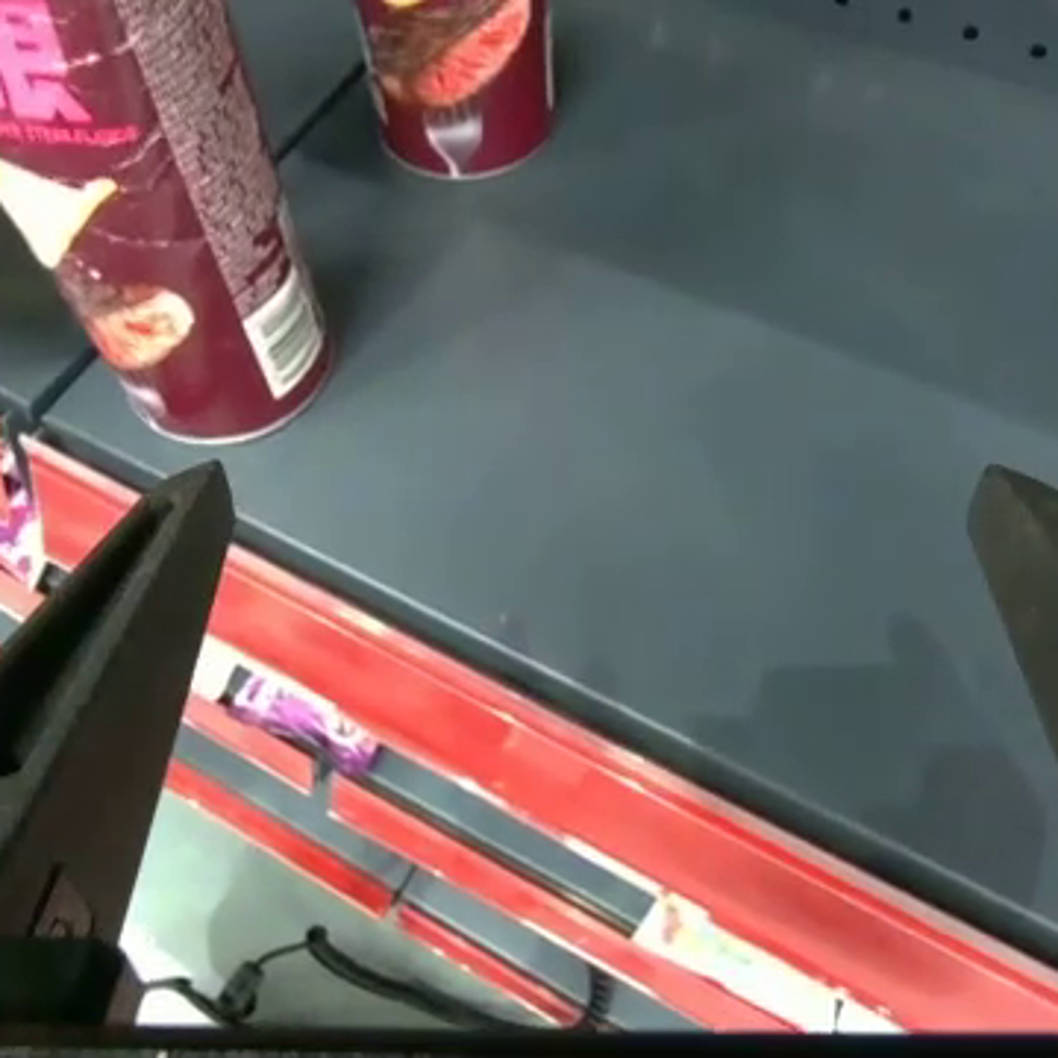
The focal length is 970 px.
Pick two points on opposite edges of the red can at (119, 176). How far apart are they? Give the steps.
Physical size ≈ 6.0 cm
Edge pixels: (28, 240), (249, 85)
Size in the image = √((249 - 28)² + (240 - 85)²) = 270 px
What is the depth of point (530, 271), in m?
0.321
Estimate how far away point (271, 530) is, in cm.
27.6
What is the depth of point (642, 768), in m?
0.238
